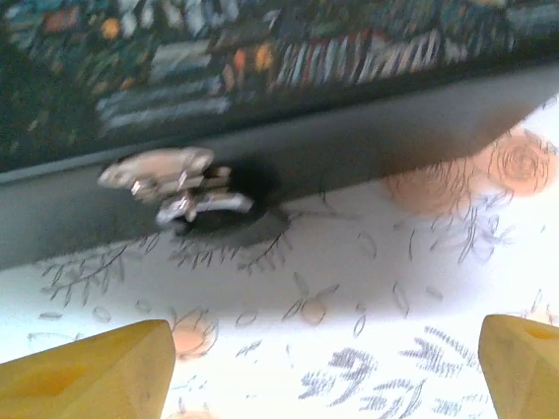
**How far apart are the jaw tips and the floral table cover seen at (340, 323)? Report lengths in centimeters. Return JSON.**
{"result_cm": 5.8}

